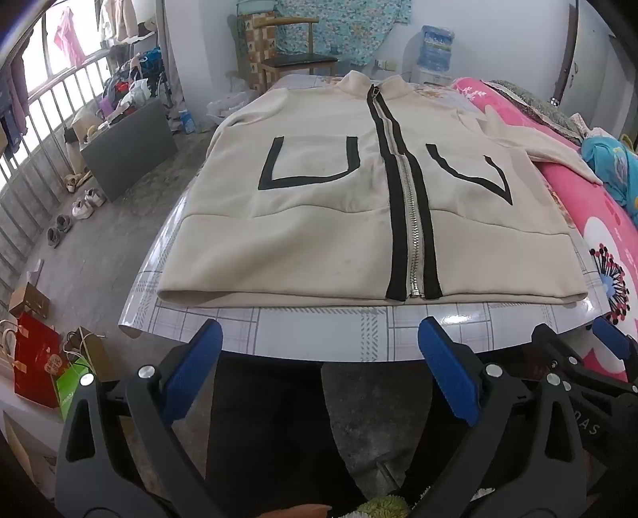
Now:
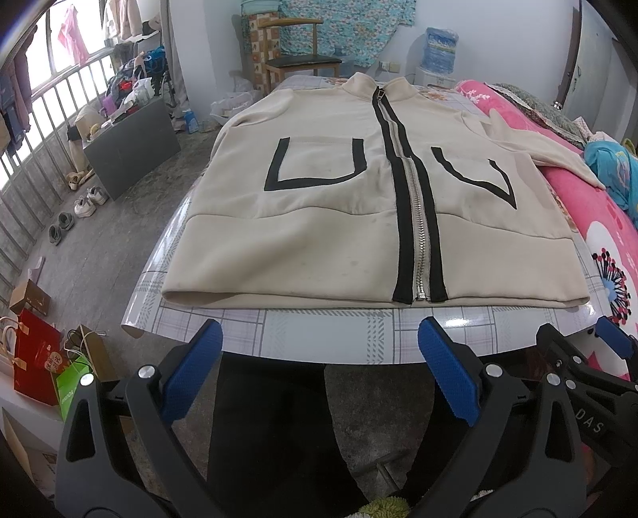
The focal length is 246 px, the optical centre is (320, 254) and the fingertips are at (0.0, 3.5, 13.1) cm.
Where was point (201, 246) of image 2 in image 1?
[196, 246]
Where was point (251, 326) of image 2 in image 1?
[245, 325]
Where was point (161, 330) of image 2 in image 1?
[157, 329]
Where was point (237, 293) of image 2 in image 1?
[232, 292]
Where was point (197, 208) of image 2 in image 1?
[192, 208]
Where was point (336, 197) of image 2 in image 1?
[330, 195]
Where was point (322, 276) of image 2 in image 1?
[316, 275]
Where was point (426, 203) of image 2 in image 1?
[420, 200]
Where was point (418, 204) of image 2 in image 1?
[412, 200]
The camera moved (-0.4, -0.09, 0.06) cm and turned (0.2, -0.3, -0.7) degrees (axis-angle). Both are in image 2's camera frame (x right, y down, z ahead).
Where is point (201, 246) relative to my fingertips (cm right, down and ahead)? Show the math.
In image 1: (196, 246)
Lens distortion: small
Without the rotation = (196, 246) rotated by (-0.2, 0.3, 0.7) degrees = (198, 245)
Shift in x = 198 - 201 = -3 px, too small to triangulate
Depth: about 18.8 cm
Right of the camera: about -9.9 cm
Down from the camera: about -0.6 cm
From the fingertips = (right, down, depth) - fingertips = (-9.9, -0.6, 18.8) - (0.0, 3.5, 13.1) = (-9.9, -4.1, 5.7) cm
Would closing now pinch that exact spot? no
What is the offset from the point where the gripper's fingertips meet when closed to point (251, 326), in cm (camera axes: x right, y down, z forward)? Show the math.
In image 1: (245, 325)
Lens distortion: small
Without the rotation = (245, 325) rotated by (-0.2, 0.3, 0.7) degrees = (245, 325)
Shift in x = 245 - 251 = -6 px, too small to triangulate
Depth: about 17.4 cm
Right of the camera: about -5.2 cm
Down from the camera: about 5.4 cm
From the fingertips = (right, down, depth) - fingertips = (-5.2, 5.4, 17.4) - (0.0, 3.5, 13.1) = (-5.2, 1.9, 4.3) cm
Would closing now pinch that exact spot? no
